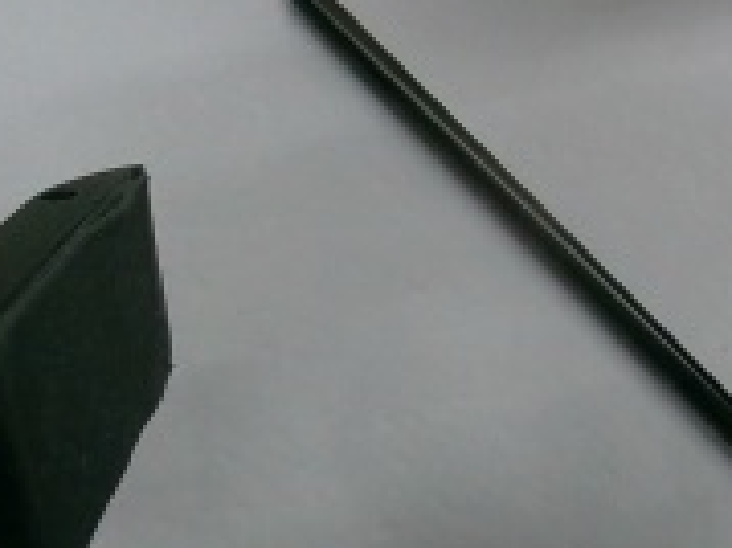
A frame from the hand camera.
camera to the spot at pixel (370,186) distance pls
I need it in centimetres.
~15.3 centimetres
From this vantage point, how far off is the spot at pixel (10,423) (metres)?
~0.076 metres
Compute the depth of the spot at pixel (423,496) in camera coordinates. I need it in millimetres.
~141 millimetres
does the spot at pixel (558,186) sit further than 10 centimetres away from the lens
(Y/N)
Y
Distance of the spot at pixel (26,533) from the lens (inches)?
~3.1 inches
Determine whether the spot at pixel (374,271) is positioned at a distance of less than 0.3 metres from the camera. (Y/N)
Y
